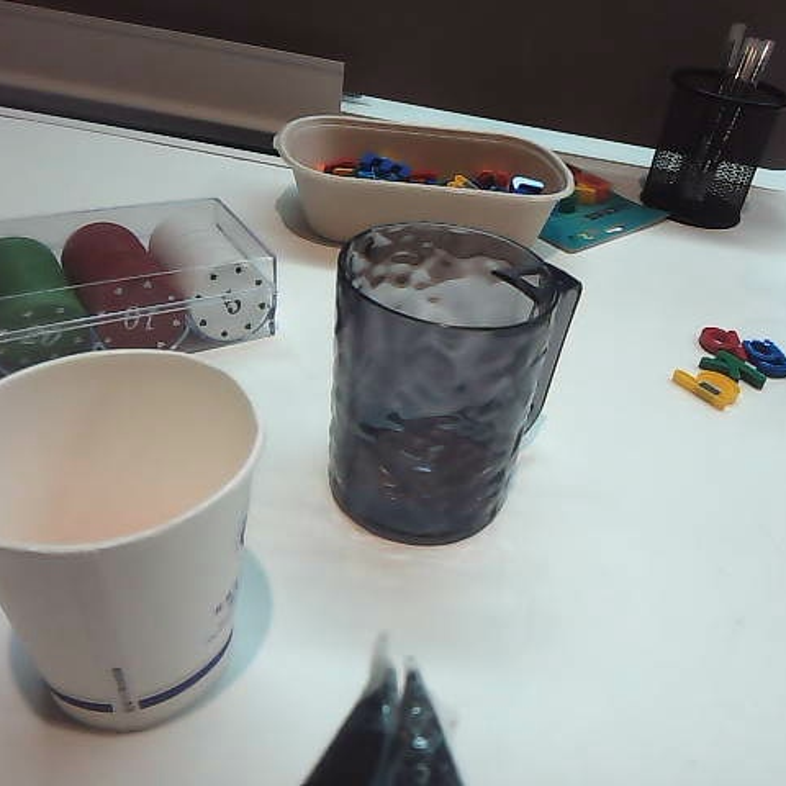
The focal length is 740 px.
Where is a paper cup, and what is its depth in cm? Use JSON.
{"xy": [115, 591], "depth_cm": 16.4}
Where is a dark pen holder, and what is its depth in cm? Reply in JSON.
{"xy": [718, 146], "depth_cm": 56.3}
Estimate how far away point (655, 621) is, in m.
0.267
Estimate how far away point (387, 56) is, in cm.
64.5
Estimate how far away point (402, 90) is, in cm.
66.1
